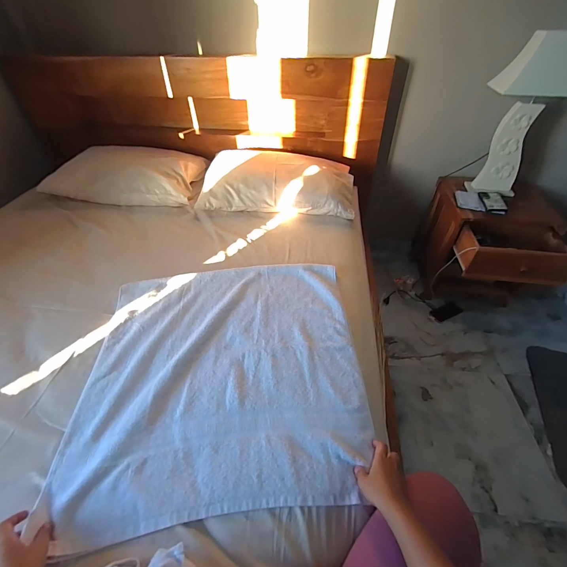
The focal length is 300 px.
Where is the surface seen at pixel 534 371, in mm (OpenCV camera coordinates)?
(1137, 396, 1364)

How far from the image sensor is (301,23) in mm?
1282

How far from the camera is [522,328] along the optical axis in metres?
1.51

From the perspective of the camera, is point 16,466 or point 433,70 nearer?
point 16,466

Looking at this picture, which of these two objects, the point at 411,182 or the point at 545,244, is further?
the point at 411,182

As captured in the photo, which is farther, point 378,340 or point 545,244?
point 545,244

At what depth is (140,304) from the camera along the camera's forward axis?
34.64 inches

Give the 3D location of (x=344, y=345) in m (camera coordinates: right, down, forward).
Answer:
(0.156, 0.159, 0.776)

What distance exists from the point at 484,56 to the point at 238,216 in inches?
46.74

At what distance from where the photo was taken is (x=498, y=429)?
1.11 m

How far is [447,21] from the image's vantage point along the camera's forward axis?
1180 millimetres

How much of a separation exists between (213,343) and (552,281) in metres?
1.41

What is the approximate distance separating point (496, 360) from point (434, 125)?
1120 millimetres

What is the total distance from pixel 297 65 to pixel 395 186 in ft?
2.64

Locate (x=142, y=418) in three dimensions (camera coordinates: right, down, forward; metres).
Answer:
(-0.294, 0.281, 0.627)

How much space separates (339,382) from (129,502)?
46.3 cm

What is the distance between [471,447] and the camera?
105.4cm

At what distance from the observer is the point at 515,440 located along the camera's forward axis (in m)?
1.08

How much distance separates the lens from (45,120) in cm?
148.3

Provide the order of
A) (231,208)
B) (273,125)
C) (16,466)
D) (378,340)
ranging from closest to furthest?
1. (16,466)
2. (378,340)
3. (231,208)
4. (273,125)

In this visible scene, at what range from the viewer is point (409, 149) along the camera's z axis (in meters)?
1.54

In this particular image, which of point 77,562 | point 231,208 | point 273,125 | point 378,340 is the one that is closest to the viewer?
point 77,562

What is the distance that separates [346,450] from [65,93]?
1.87 meters
